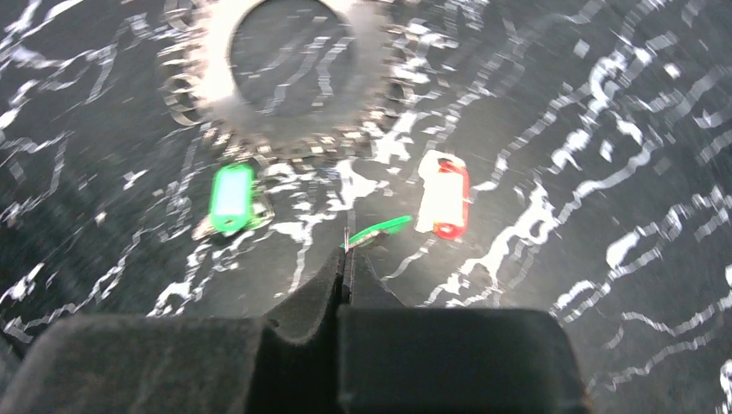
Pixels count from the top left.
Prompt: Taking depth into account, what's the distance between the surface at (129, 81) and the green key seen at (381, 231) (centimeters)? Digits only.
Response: 20.0

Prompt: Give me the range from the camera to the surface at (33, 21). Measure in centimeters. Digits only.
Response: 25.8

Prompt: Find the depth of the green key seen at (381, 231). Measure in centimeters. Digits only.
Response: 24.2

